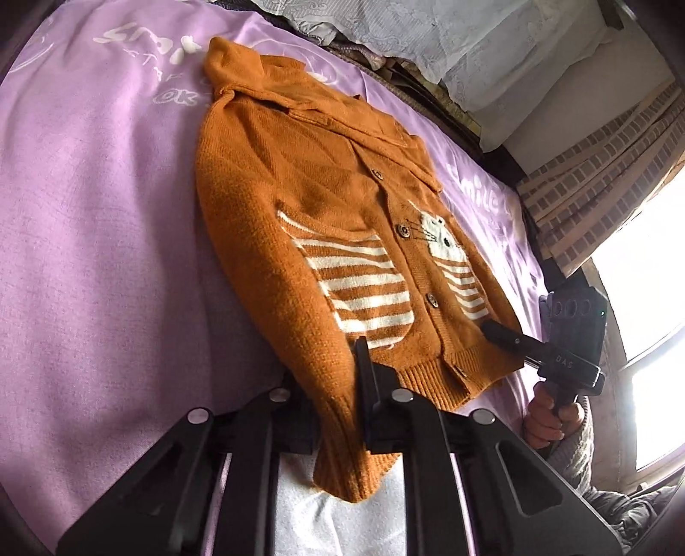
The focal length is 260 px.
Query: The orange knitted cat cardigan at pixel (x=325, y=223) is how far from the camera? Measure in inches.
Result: 6.2 in.
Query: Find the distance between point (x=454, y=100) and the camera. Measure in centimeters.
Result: It's about 60.9 cm away.
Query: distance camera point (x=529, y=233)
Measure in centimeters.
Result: It's roughly 70.5 cm from the lens.
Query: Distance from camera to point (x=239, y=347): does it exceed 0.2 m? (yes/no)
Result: no
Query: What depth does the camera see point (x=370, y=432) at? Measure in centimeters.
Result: About 7.0 cm from the camera.
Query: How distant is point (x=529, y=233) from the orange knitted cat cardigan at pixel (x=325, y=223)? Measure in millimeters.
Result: ~847 mm
